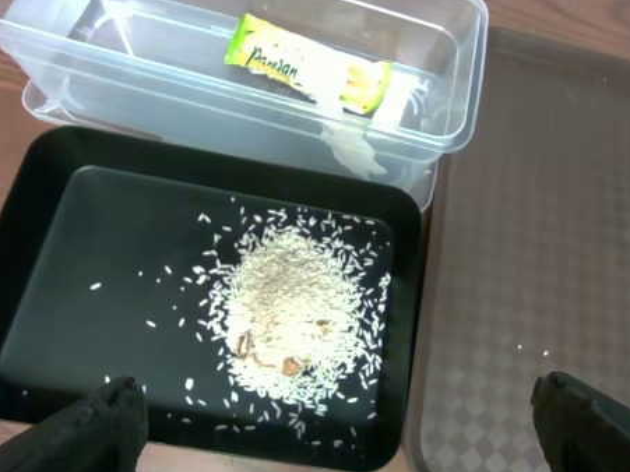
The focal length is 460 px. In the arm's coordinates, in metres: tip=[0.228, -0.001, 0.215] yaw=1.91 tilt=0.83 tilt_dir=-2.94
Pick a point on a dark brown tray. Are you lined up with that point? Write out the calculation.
Dark brown tray: at (602, 259)
Spot straight below the gripper: (285, 406)
Gap right in the image ≈ 0.255 m
Gap up in the image ≈ 0.117 m
Image right, in the arm's axes = (cos(yaw), sin(yaw)) = (cos(1.91), sin(1.91)) = (-0.333, 0.943)
Image up, in the arm's axes = (-sin(yaw), cos(yaw)) = (-0.943, -0.333)
Move = gap right × image right + gap up × image up = 0.255 × (-0.333, 0.943) + 0.117 × (-0.943, -0.333) = (-0.195, 0.202) m
Goal = tip + move = (0.228, -0.001) + (-0.195, 0.202) = (0.033, 0.201) m
Distance to move = √((-0.195)² + 0.202²) = 0.281 m
Lined up (within 0.02 m)? 0.281 ≥ 0.02, so no
